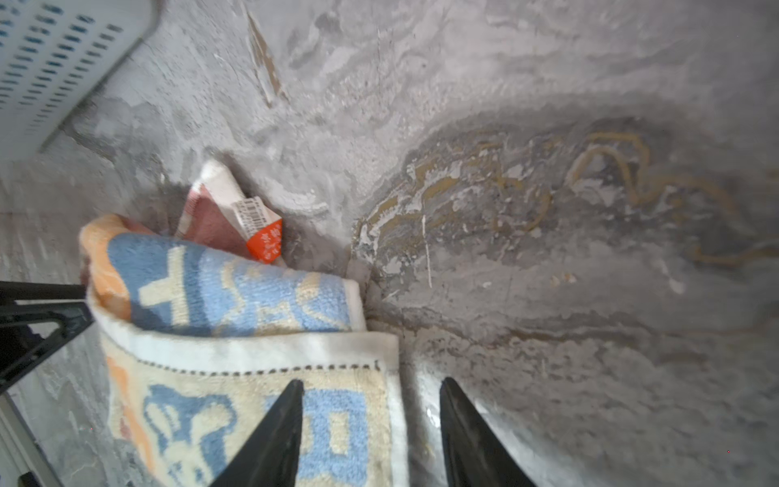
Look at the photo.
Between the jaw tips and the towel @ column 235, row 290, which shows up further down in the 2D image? the jaw tips
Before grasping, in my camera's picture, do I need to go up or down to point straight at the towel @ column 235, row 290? up
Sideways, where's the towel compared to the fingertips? 55 millimetres to the left
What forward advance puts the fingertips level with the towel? 32 millimetres
